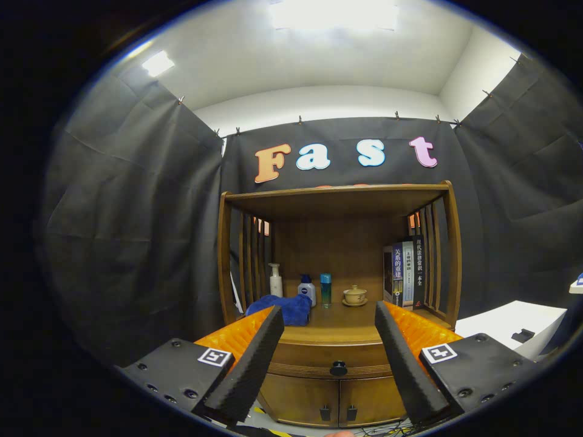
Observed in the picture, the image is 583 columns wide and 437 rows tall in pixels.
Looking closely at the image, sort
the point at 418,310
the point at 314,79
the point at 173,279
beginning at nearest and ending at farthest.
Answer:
the point at 418,310, the point at 173,279, the point at 314,79

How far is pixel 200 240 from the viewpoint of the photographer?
1.229 metres

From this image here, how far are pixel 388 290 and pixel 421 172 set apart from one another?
1095mm

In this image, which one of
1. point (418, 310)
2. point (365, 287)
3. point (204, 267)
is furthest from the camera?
point (204, 267)

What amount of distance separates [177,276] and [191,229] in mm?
366

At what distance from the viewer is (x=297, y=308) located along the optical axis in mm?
505

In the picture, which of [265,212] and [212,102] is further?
[212,102]

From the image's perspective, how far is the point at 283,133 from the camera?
5.414ft

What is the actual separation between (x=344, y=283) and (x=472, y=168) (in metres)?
1.463

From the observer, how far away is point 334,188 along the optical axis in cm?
45.2

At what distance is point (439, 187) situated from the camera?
38.1 cm

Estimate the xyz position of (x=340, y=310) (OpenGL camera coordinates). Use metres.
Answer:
(0.158, -0.368, -0.607)

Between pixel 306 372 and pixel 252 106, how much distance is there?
9.544 ft

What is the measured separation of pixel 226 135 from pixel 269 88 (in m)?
1.304

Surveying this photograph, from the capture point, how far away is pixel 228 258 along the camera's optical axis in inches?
19.41

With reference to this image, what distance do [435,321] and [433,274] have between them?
16.6 cm

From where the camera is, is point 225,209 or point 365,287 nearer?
point 225,209

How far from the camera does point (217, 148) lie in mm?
1667

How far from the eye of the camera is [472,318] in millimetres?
441

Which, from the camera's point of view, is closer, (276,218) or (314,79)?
(276,218)

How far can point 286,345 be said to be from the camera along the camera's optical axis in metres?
0.381

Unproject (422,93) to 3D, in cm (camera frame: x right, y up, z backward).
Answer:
(163.0, 202.9, -171.5)

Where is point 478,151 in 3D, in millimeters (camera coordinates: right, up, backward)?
(1418, 653, -941)
